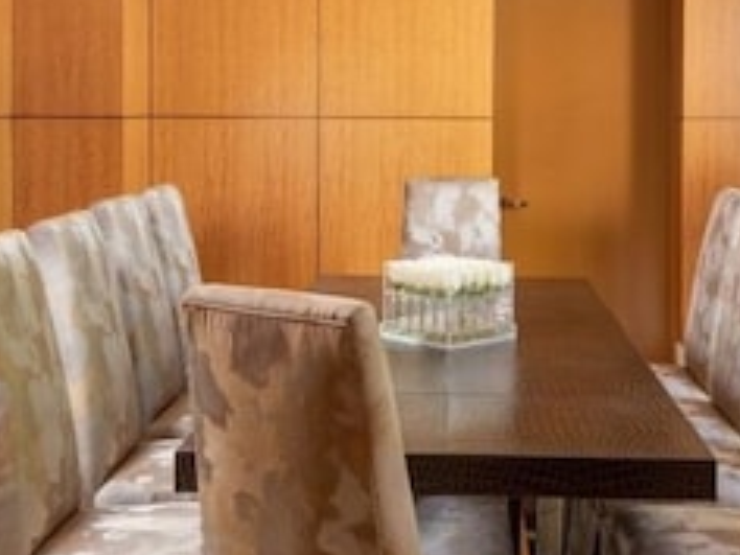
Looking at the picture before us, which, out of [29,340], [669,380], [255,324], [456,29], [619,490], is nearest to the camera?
[255,324]

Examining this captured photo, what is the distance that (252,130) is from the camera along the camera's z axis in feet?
23.4

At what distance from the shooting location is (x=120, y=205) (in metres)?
4.23

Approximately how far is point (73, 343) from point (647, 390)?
1.24 meters

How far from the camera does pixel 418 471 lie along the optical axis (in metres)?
2.51

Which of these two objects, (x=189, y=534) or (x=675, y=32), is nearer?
(x=189, y=534)

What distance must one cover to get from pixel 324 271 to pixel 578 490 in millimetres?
4739

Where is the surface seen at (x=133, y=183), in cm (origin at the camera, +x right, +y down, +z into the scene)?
(-105, -42, 691)

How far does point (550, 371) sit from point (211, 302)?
1306 mm

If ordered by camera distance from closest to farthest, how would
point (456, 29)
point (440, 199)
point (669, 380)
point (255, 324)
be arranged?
point (255, 324), point (669, 380), point (440, 199), point (456, 29)

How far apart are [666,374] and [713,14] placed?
2661mm

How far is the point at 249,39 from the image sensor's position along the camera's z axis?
7.09 meters

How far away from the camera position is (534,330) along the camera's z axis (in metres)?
3.91

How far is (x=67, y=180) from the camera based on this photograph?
6740 mm

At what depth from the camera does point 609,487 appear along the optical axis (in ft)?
8.21

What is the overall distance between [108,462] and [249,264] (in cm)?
364

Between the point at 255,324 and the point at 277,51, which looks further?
the point at 277,51

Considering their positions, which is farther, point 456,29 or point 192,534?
point 456,29

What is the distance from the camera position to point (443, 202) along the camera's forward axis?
578 centimetres

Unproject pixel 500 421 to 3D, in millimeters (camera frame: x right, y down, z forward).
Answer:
(235, 259, 2767)

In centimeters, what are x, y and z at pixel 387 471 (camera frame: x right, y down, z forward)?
(2, 26, 205)

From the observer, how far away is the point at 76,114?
672 centimetres

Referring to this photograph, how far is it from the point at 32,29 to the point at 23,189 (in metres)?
0.69
